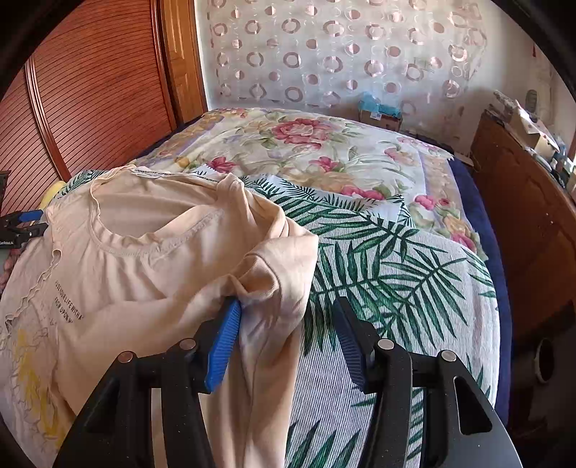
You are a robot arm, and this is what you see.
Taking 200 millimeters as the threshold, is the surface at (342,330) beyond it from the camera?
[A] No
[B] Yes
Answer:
[A] No
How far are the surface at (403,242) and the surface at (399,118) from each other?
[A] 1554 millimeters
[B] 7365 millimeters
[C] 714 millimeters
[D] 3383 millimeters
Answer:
[A] 1554 millimeters
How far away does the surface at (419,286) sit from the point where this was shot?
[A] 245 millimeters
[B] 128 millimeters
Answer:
[B] 128 millimeters
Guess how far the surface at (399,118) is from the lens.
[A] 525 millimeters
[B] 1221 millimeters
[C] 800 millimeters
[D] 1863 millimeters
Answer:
[B] 1221 millimeters
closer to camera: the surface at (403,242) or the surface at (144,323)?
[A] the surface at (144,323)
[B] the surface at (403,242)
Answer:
[A] the surface at (144,323)
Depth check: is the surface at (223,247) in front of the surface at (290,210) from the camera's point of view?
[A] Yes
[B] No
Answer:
[A] Yes
